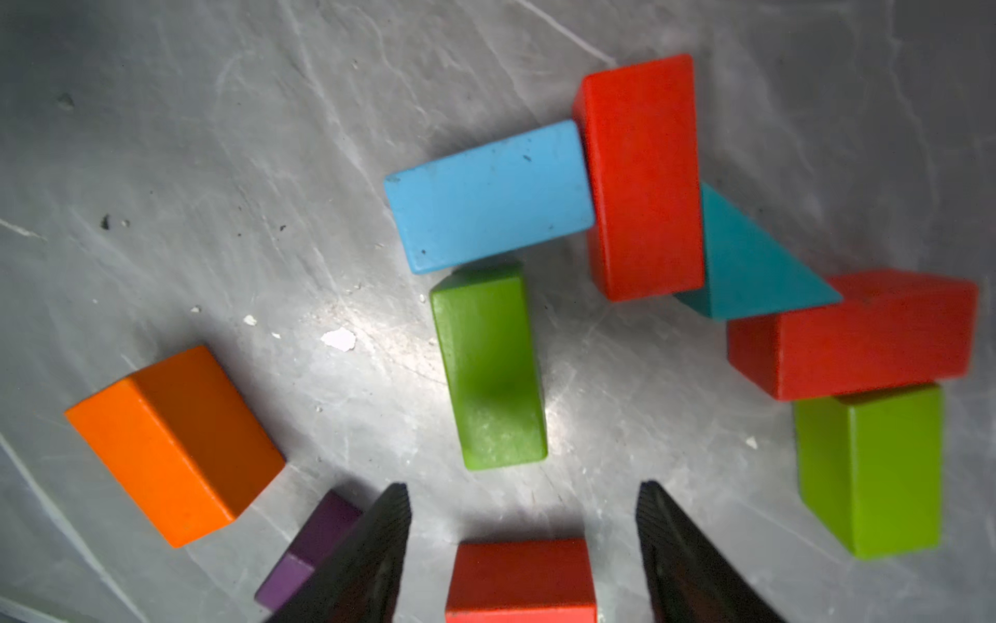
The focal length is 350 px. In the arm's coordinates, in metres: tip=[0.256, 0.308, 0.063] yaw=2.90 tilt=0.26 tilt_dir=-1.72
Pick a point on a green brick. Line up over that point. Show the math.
Green brick: pixel (479, 299)
Spot straight below the gripper: (511, 448)
Gap right in the picture ≈ -0.011 m
Gap up in the picture ≈ 0.049 m
Picture right, in the arm's axes = (cos(yaw), sin(yaw)) = (cos(2.90), sin(2.90)) = (-0.971, 0.239)
Picture up, in the arm's axes = (-sin(yaw), cos(yaw)) = (-0.239, -0.971)
Move = gap right × picture right + gap up × picture up = -0.011 × (-0.971, 0.239) + 0.049 × (-0.239, -0.971) = (-0.001, -0.050) m
Target = tip + move = (0.256, 0.308) + (-0.001, -0.050) = (0.255, 0.258) m
Length of the move = √((-0.001)² + (-0.050)²) = 0.050 m
Lined up before moving (within 0.02 m)? 0.050 ≥ 0.02, so no
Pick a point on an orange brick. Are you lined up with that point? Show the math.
Orange brick: pixel (171, 429)
Spot straight below the gripper: (511, 448)
Gap right in the picture ≈ -0.120 m
Gap up in the picture ≈ 0.003 m
Picture right, in the arm's axes = (cos(yaw), sin(yaw)) = (cos(2.90), sin(2.90)) = (-0.971, 0.239)
Picture up, in the arm's axes = (-sin(yaw), cos(yaw)) = (-0.239, -0.971)
Move = gap right × picture right + gap up × picture up = -0.120 × (-0.971, 0.239) + 0.003 × (-0.239, -0.971) = (0.116, -0.032) m
Target = tip + move = (0.256, 0.308) + (0.116, -0.032) = (0.372, 0.276) m
Length of the move = √(0.116² + (-0.032)²) = 0.120 m
Lined up (within 0.02 m)? 0.120 ≥ 0.02, so no
